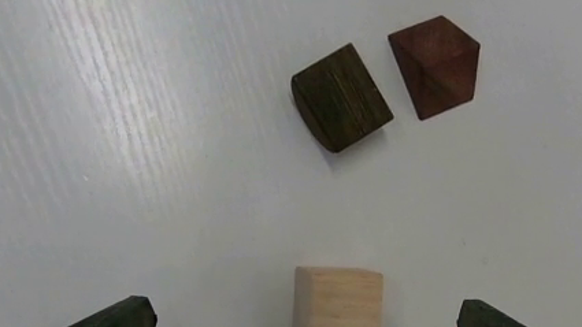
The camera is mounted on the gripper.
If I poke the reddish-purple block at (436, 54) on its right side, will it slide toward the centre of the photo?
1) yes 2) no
1)

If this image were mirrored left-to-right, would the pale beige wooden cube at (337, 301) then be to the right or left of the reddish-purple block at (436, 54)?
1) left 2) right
2)

